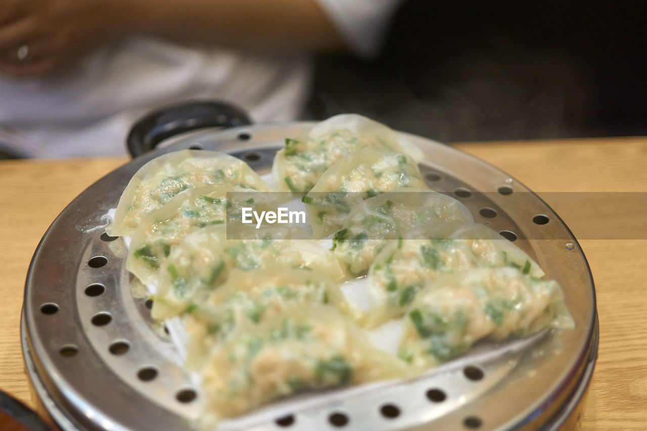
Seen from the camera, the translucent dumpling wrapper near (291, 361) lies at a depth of 35.6 cm.
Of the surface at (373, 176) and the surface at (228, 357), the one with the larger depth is the surface at (373, 176).
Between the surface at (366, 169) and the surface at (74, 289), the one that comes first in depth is the surface at (74, 289).
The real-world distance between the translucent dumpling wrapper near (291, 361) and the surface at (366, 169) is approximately 15.9 cm.
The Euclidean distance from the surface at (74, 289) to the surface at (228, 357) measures 10.2 cm.
